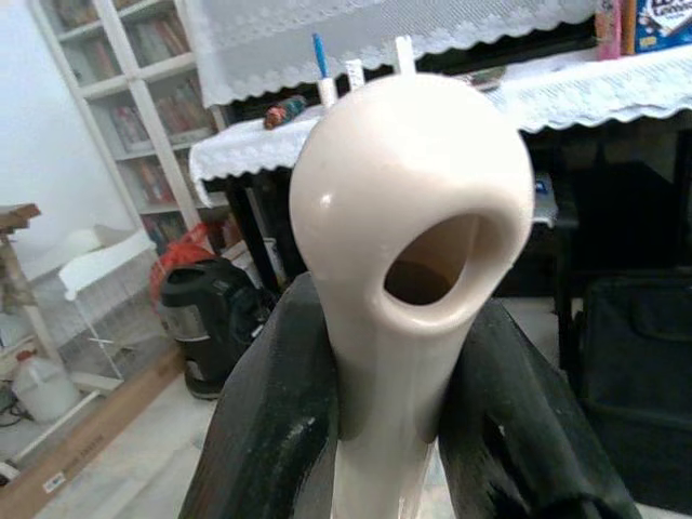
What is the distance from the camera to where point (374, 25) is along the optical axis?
121.1 cm

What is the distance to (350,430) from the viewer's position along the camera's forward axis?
80 mm

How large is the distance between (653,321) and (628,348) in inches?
4.07

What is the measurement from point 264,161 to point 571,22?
2.750 feet

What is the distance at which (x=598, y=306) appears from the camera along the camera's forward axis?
3.261ft

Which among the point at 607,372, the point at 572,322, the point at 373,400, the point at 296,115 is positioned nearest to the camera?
the point at 373,400

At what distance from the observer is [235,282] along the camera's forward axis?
4.097ft

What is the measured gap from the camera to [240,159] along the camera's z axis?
48.96 inches

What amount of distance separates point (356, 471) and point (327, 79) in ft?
3.93

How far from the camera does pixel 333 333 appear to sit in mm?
66

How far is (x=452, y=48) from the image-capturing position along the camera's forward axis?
46.12 inches

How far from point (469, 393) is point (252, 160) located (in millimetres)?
1233

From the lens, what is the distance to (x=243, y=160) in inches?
48.82

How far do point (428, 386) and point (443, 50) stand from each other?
4.176 feet

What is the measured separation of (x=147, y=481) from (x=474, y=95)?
4.345 ft

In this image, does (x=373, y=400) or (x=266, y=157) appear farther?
(x=266, y=157)

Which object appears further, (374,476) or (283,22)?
(283,22)

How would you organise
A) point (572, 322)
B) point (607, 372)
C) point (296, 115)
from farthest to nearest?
point (296, 115), point (572, 322), point (607, 372)

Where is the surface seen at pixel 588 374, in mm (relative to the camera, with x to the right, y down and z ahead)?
(457, 226, 844)

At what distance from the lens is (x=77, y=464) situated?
120.1 cm

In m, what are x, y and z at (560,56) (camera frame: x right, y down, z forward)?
(0.506, -0.482, 1.060)

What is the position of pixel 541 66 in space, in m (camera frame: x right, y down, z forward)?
(0.443, -0.442, 1.022)

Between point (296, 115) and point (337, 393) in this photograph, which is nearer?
point (337, 393)
